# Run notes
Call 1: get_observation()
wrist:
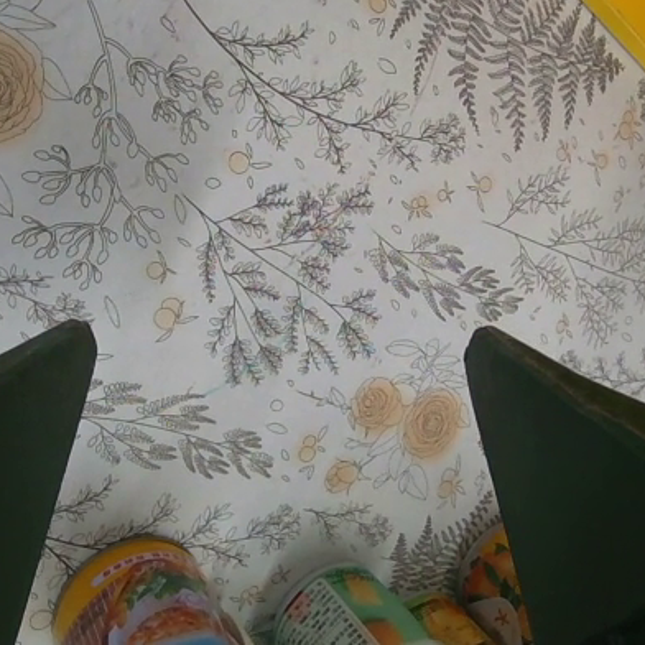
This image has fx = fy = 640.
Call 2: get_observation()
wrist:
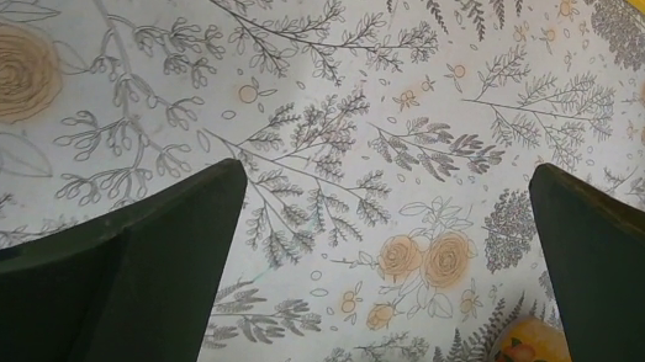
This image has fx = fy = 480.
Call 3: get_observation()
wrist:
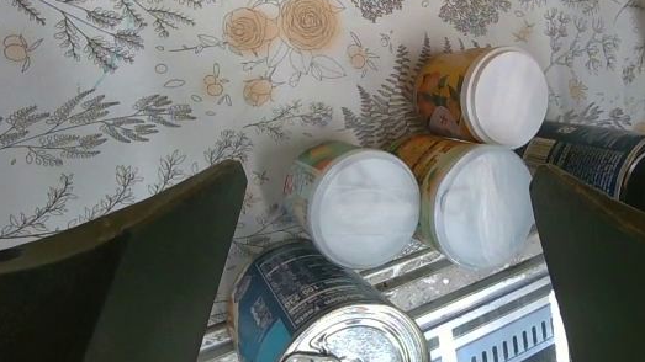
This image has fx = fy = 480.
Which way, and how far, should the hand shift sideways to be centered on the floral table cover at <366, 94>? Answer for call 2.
1.1 centimeters left to line up with the floral table cover at <366, 94>.
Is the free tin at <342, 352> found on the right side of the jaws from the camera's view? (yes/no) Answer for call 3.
No.
